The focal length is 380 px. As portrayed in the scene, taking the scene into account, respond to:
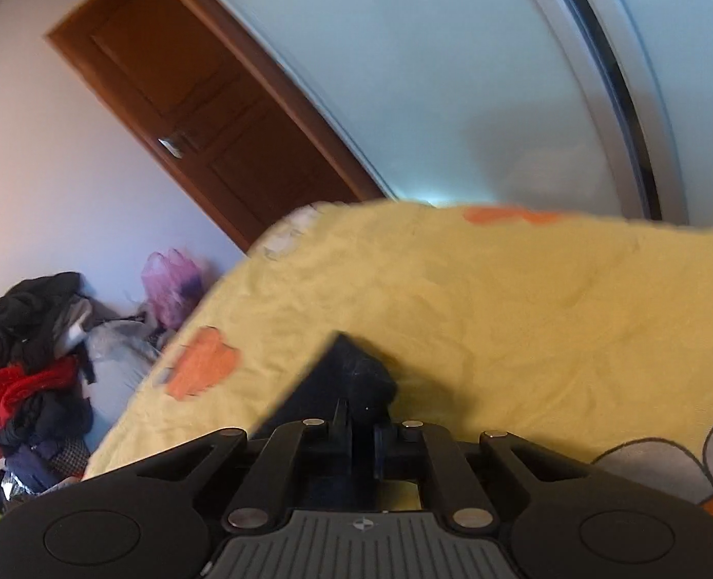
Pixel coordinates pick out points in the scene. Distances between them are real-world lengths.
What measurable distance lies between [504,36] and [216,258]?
1.922 metres

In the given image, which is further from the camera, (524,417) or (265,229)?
(265,229)

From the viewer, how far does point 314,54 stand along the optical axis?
30.61 inches

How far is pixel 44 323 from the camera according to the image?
1.375 m

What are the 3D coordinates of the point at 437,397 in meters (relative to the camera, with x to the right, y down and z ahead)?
(0.031, 0.042, 0.143)

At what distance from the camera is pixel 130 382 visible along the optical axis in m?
1.402

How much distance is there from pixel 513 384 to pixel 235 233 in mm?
2060

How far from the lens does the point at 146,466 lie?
0.066 m

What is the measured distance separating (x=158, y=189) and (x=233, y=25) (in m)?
1.264

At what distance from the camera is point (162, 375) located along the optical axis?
41.4cm

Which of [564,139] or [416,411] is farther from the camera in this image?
[564,139]

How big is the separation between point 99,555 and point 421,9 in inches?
25.55

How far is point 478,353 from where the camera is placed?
0.474ft

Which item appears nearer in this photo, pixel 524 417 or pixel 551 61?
pixel 524 417

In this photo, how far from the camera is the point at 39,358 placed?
1.232 m

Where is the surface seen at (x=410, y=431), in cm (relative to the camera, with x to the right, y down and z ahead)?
(1.4, 3.7, 9.4)

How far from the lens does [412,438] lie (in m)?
0.093
